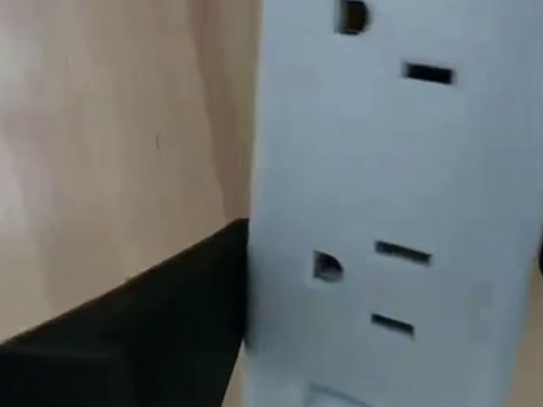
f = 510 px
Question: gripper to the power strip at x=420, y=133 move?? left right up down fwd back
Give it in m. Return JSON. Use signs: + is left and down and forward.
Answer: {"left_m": 0.000, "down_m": -0.034, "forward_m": -0.028}

